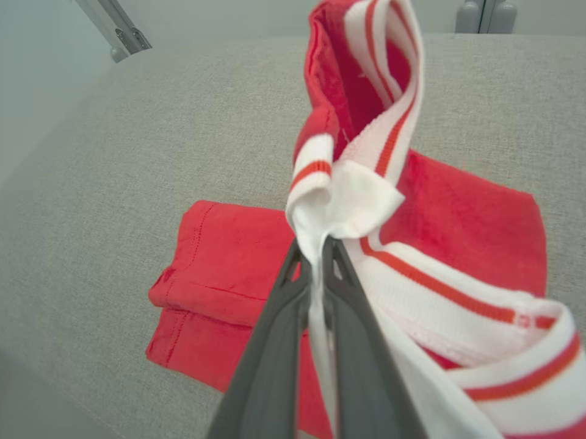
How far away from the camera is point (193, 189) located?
30.2 centimetres

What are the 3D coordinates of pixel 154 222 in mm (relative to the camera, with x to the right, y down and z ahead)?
(-136, 3, 298)

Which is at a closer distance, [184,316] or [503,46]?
[184,316]

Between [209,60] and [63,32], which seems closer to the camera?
[209,60]

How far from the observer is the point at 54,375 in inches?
11.14

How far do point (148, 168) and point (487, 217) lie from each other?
332 mm

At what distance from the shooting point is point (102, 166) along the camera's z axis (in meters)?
0.371

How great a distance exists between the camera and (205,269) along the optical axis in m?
0.231

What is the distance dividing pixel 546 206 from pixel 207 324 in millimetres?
253

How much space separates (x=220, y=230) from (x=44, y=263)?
0.235 metres

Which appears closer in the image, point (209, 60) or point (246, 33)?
point (209, 60)

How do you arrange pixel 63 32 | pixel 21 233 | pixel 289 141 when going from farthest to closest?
pixel 63 32 > pixel 21 233 > pixel 289 141

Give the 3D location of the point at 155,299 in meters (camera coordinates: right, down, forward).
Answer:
(-0.107, 0.063, 0.237)

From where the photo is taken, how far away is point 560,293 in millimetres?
171

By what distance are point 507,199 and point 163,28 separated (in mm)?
1082

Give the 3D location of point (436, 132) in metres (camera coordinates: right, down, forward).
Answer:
(0.122, -0.075, 0.251)

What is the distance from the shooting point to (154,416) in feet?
0.757

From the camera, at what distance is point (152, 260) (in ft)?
0.914

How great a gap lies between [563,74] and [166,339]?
1.336 feet

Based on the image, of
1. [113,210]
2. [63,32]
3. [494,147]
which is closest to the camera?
[494,147]

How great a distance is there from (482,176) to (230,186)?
21.4cm

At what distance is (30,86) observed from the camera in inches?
29.11

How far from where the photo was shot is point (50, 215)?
14.26 inches
